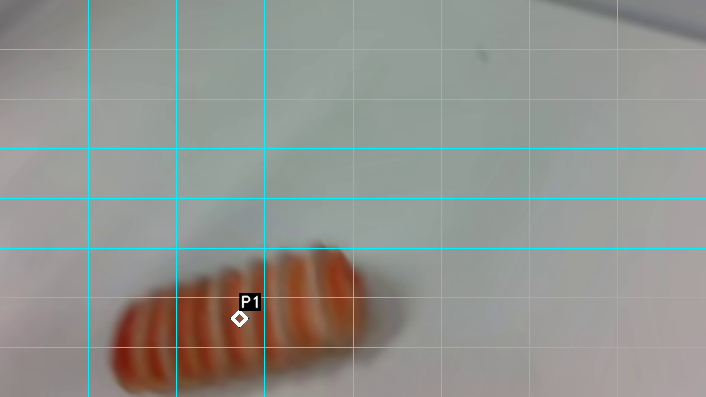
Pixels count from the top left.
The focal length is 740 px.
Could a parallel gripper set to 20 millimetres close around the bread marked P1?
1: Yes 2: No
2
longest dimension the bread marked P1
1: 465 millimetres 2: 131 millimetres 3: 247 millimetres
2
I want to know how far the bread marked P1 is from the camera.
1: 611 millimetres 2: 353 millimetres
2
